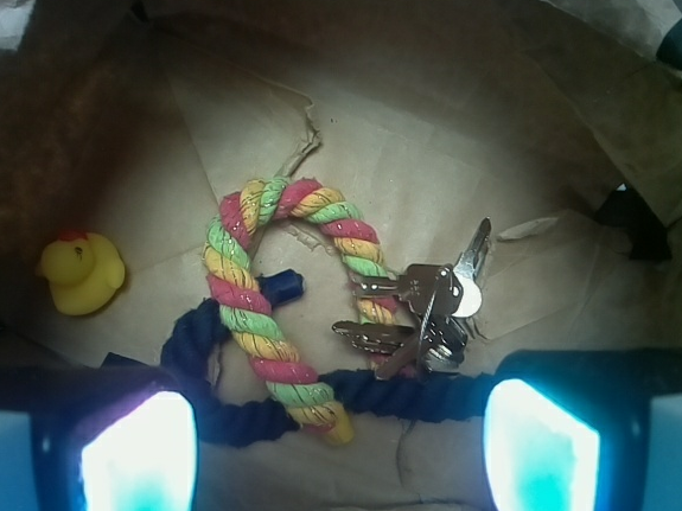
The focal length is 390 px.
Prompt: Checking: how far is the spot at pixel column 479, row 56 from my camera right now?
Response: That's 16.0 cm.

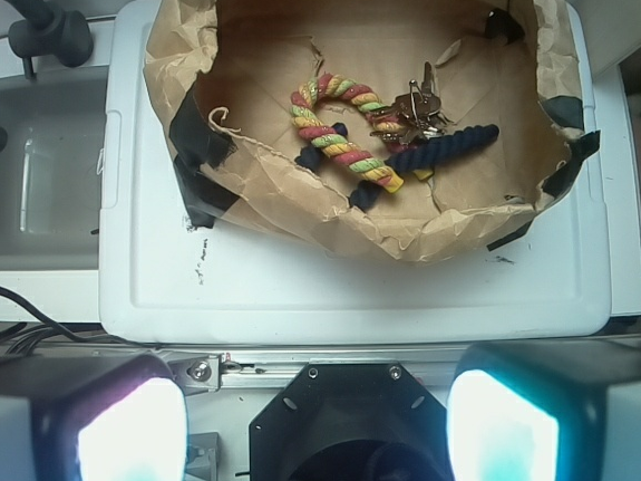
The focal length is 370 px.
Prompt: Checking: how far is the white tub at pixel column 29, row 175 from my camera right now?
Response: That's 35.1 cm.

